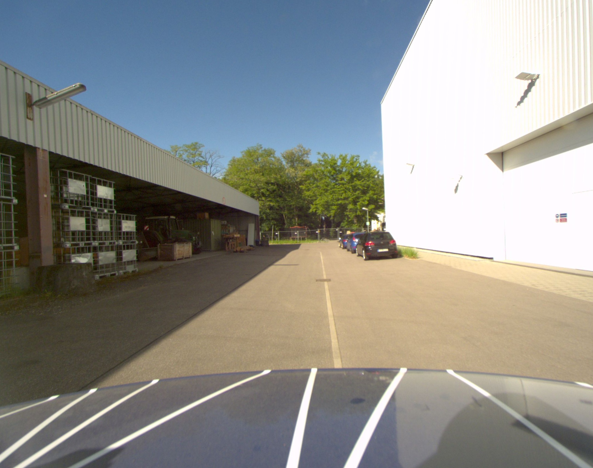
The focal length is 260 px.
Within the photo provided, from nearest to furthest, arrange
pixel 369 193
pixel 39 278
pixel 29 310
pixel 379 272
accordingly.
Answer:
pixel 29 310 < pixel 39 278 < pixel 379 272 < pixel 369 193

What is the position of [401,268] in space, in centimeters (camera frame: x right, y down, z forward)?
(445, 144, 1079)

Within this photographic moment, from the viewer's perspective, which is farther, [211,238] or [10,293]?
[211,238]

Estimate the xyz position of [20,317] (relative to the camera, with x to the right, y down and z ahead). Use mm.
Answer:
(-5646, 1726, 5863)

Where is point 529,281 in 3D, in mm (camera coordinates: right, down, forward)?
(6460, 1309, 6845)

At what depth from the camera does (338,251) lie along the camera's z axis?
2249cm

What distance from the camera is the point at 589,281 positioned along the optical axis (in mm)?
6335

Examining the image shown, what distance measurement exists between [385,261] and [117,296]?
36.1ft

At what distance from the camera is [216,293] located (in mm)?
7581

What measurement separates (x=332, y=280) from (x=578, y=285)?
6.62 meters

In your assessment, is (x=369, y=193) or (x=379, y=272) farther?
(x=369, y=193)

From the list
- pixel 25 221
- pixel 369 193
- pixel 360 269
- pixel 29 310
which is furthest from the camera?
pixel 369 193

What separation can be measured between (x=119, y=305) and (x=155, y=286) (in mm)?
2402

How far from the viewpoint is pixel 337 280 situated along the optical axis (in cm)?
936

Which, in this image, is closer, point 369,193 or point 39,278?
point 39,278

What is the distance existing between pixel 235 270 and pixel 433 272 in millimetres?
8101

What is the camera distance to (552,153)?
7.87m

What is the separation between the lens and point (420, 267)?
34.7 ft

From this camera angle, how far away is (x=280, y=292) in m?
7.64

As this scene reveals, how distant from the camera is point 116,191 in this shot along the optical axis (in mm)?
19447

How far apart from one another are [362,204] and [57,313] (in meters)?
37.2

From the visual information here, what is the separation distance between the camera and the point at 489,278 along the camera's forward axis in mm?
7436

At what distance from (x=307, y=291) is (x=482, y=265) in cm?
739
